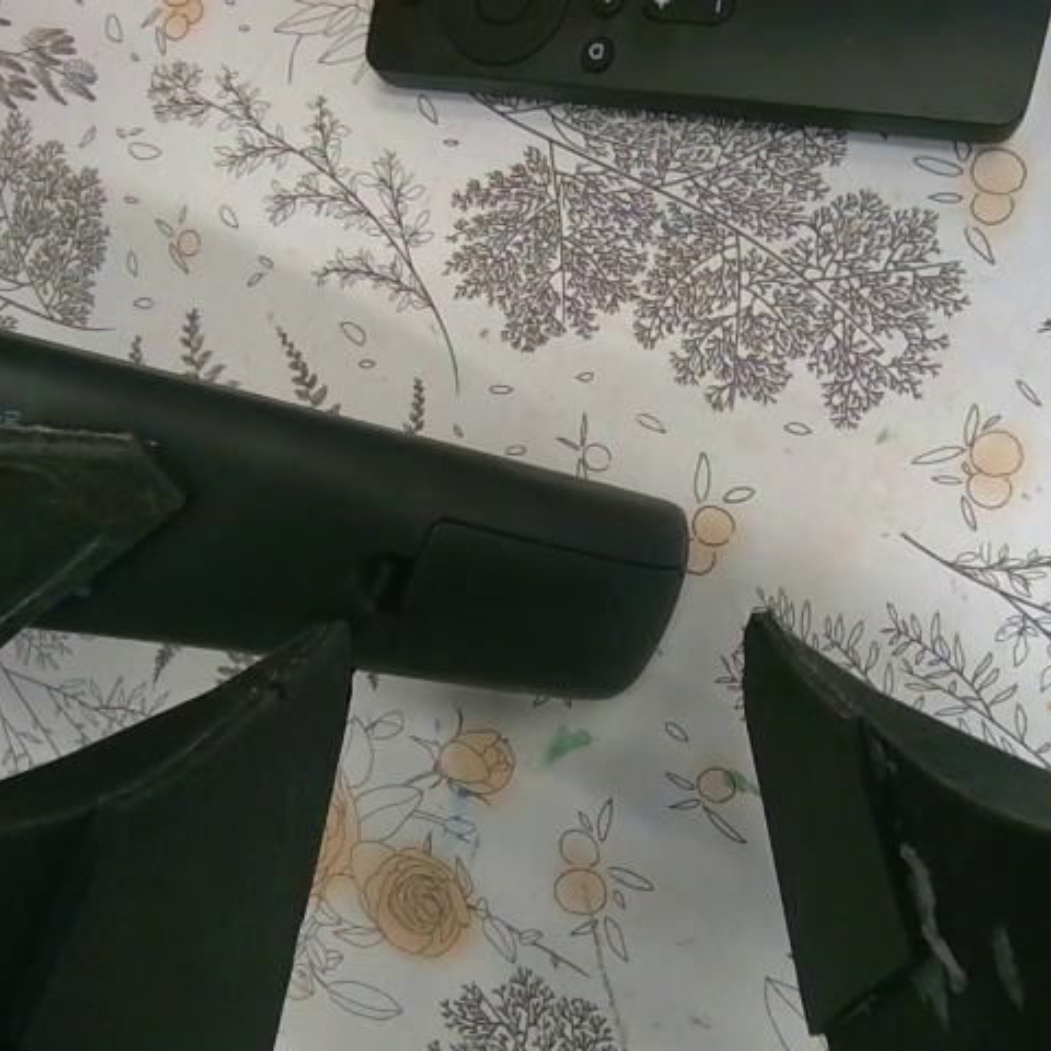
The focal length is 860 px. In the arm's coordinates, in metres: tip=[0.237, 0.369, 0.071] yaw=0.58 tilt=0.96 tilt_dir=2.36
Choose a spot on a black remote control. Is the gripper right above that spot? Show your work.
Black remote control: at (911, 66)
Where the gripper would land: (578, 638)
Gap right in the picture: about 0.066 m
Gap up in the picture: about 0.116 m
Picture right, in the arm's axes = (cos(yaw), sin(yaw)) = (cos(0.58), sin(0.58)) = (0.836, 0.548)
Picture up, in the arm's axes = (-sin(yaw), cos(yaw)) = (-0.548, 0.836)
Move = gap right * picture right + gap up * picture up = 0.066 * (0.836, 0.548) + 0.116 * (-0.548, 0.836) = (-0.008, 0.133) m
Goal = tip + move = (0.237, 0.369) + (-0.008, 0.133) = (0.229, 0.502) m
Length of the move = sqrt((-0.008)^2 + 0.133^2) = 0.133 m
Lined up (within 0.02 m)? 0.133 >= 0.02, so no
